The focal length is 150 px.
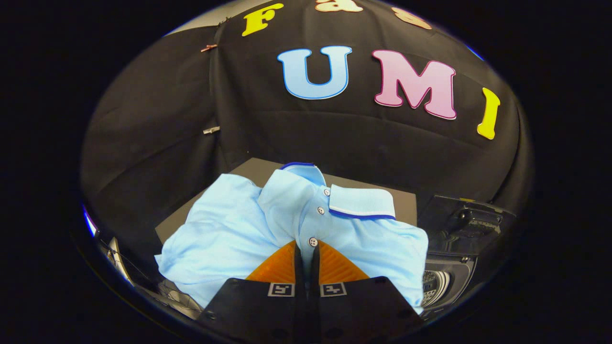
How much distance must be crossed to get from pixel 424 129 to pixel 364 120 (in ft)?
0.950

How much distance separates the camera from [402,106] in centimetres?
49.9

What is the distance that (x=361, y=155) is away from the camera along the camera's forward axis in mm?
701

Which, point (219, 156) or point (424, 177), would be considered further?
point (219, 156)

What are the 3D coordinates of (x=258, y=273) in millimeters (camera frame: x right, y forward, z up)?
(-35, 79, -77)

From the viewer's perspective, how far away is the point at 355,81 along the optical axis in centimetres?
51.1

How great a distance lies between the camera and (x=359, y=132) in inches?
25.34

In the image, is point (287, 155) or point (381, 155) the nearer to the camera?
point (381, 155)

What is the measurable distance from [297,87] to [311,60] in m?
0.176

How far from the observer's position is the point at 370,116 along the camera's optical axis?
582mm

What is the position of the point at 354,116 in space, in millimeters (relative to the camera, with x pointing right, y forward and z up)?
(190, 610, 291)

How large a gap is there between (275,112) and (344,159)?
452 mm

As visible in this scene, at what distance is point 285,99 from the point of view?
662 millimetres

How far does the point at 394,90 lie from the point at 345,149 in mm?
402

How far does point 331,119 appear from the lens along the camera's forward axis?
2.138 feet

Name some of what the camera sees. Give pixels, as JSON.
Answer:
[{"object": "dark washing machine", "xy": [449, 282]}, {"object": "light blue polo shirt", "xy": [239, 229]}, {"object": "grey tabletop", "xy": [258, 169]}, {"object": "lowest button", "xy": [313, 241]}]

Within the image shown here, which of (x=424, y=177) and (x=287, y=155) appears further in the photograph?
(x=287, y=155)

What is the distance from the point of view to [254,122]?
807 mm
